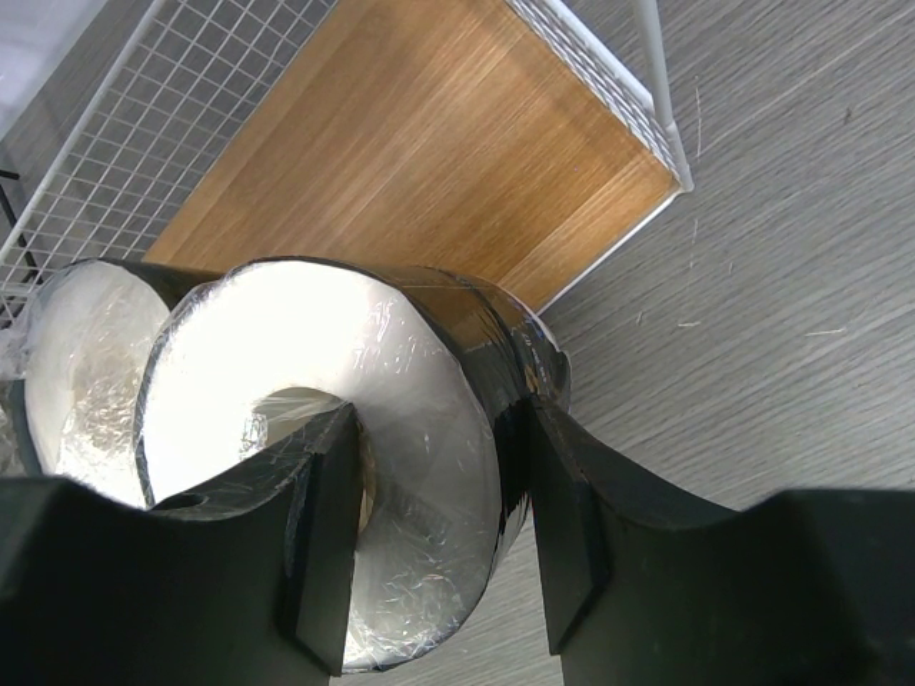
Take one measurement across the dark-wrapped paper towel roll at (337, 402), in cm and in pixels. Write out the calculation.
Real span ≈ 9.1 cm
Edges: (209, 287), (504, 551)
Span in the image = √((504 - 209)² + (551 - 287)²) = 396 px
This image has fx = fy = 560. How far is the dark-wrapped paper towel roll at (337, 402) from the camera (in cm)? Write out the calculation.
Depth = focal length × real span / span in the image = 560 × 9.1 / 396 = 12.9 cm
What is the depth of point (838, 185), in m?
0.203
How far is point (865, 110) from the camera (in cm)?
20.0
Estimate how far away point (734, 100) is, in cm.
21.8
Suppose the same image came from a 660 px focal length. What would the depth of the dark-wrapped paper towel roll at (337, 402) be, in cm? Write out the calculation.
Depth = focal length × real span / span in the image = 660 × 9.1 / 396 = 15.2 cm
